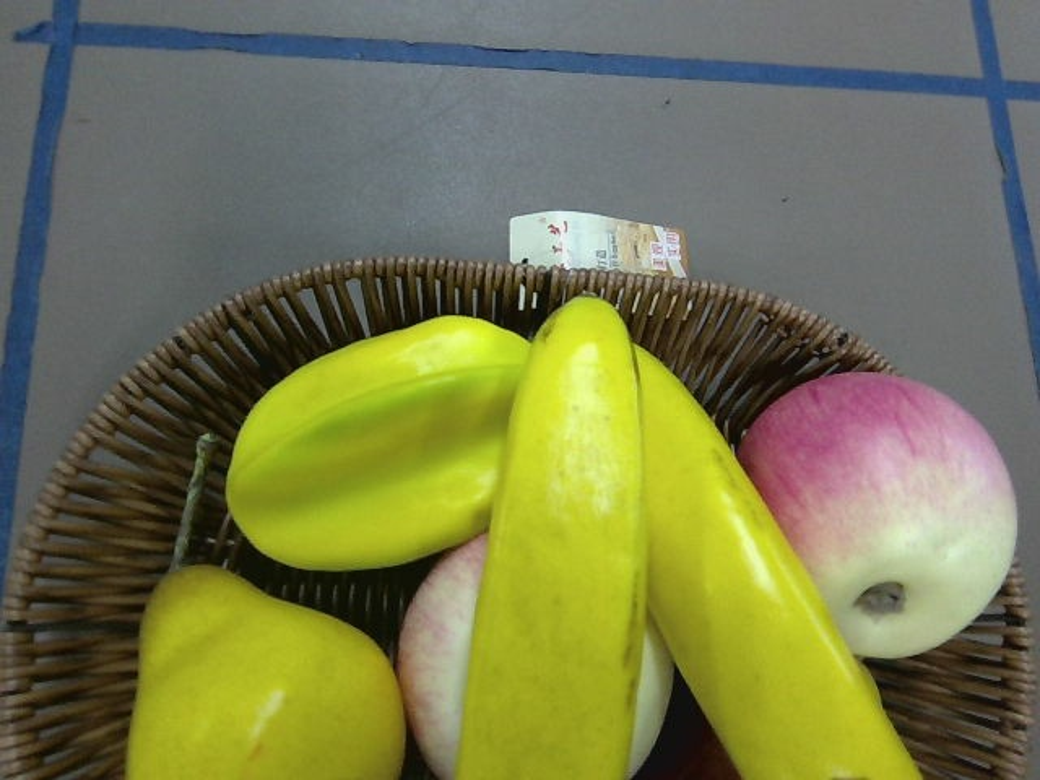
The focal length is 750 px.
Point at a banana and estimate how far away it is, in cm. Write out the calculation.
Position in the image: (561, 602)
Edges: (490, 534), (644, 553)
Span in the image = sqrt((644 - 490)^2 + (553 - 534)^2) = 155 px
Real span: about 3.5 cm
Distance = focal length * real span / span in the image = 750 * 3.5 / 155 = 16.9 cm
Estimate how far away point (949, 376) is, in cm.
31.0
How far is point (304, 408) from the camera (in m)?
0.203
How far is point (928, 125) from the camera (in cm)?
33.5
